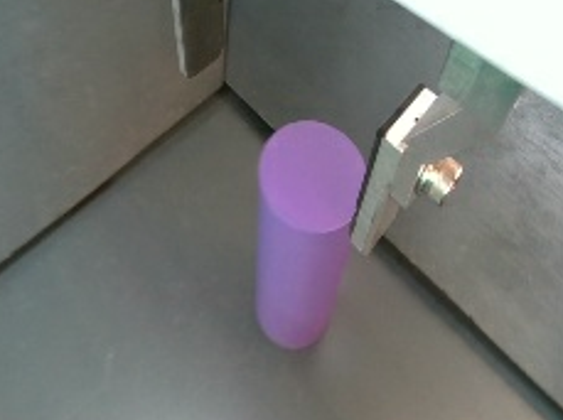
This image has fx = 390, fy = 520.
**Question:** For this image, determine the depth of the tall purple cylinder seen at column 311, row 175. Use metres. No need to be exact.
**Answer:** Its depth is about 0.18m.

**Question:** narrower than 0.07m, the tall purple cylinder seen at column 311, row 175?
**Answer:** Yep.

